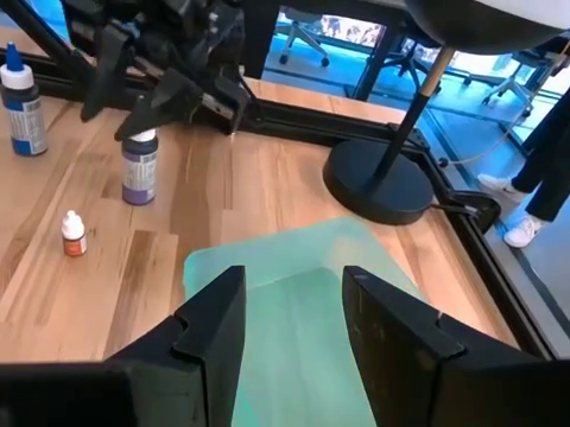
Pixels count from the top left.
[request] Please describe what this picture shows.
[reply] The picture shows a view past two black gripper fingers of a wooden tabletop holding a green translucent sheet, several small bottles, and a round black stand, with another black robotic device behind them.
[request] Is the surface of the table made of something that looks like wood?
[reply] Yes, the tabletop has a wood-grain appearance.
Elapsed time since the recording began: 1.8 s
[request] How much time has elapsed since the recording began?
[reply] 1.8 seconds.
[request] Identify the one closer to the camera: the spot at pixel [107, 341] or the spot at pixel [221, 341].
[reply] The spot at pixel [221, 341]
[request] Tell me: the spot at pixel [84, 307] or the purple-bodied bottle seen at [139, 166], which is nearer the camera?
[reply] The spot at pixel [84, 307]
